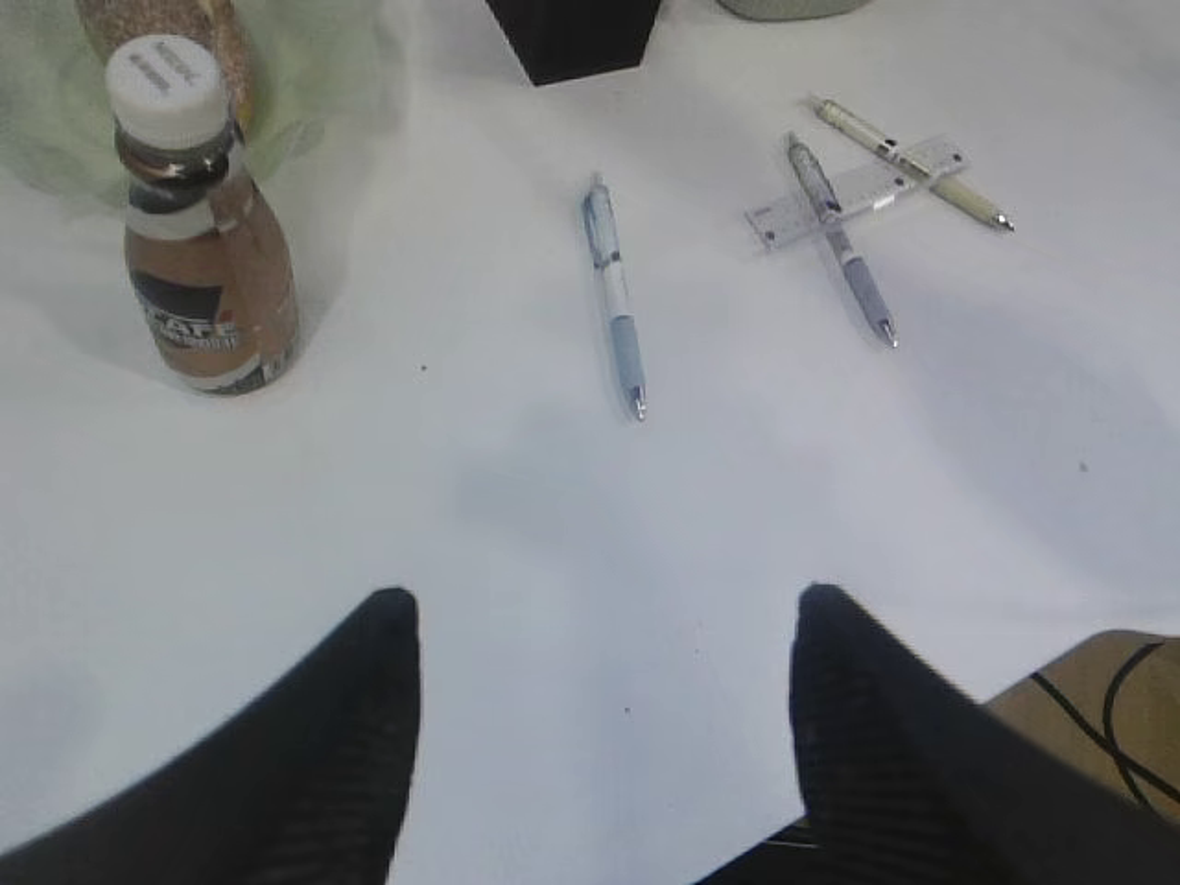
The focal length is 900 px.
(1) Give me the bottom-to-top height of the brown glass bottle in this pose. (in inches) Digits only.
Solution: 6.5
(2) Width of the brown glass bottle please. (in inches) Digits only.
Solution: 1.9
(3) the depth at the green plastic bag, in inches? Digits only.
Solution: 18.2
